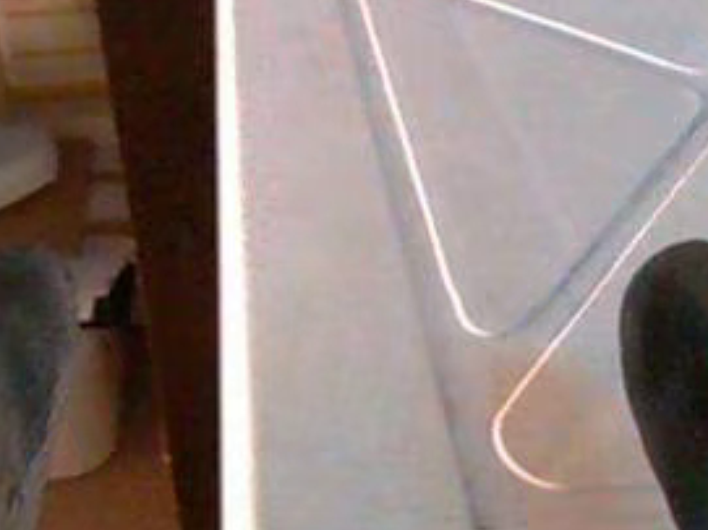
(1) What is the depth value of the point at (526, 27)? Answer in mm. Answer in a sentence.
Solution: The depth is 229 mm.
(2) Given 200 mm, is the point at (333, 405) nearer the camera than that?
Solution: Yes.
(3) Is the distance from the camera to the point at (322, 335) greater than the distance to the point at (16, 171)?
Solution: No.
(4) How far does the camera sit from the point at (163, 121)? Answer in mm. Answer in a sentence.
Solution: The point at (163, 121) sits about 551 mm away.
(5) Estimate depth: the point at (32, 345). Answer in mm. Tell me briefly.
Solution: 89 mm or so.
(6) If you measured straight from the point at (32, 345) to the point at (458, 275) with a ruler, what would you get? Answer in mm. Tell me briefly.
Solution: Somewhere around 82 mm.
